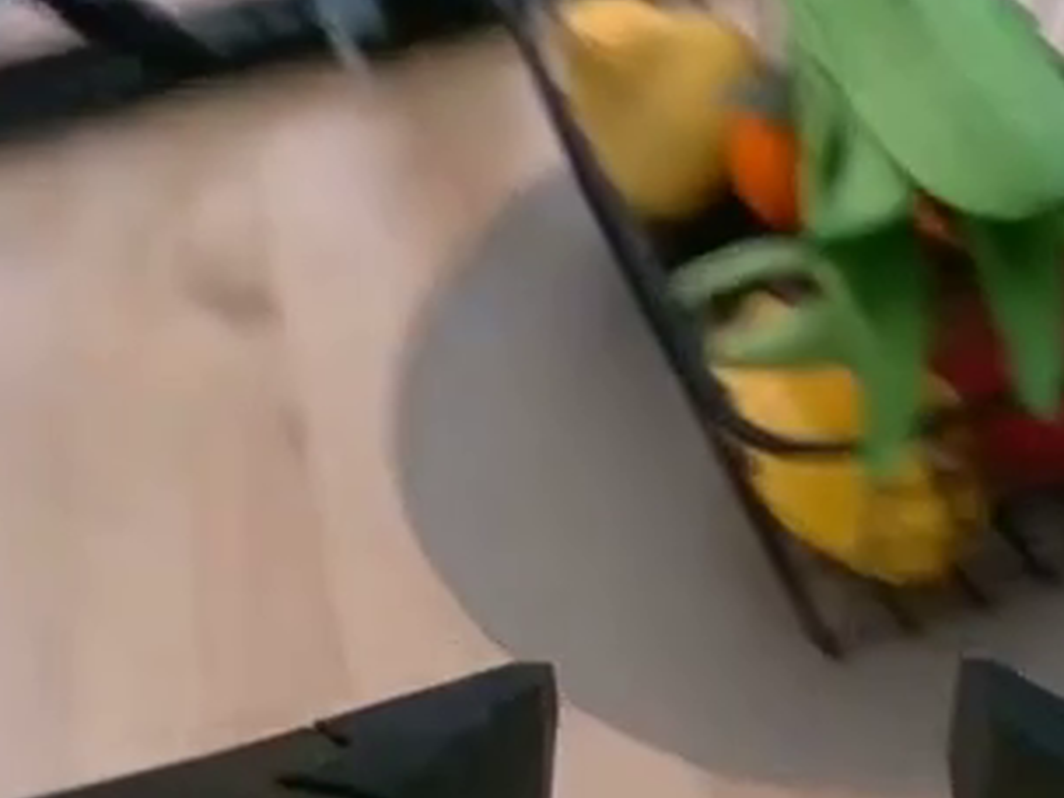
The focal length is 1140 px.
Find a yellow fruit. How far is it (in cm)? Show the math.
Pixel: (663, 61)
Edge pixels: (616, 187), (665, 8)
Apparent span = √((665 - 616)² + (187 - 8)²) = 186 px
Actual span ≈ 6.3 cm
Distance from the camera = focal length × actual span / apparent span = 1140 × 6.3 / 186 = 38.6 cm
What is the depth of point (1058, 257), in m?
0.252
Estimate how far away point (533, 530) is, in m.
0.401
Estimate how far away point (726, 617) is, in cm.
37.1
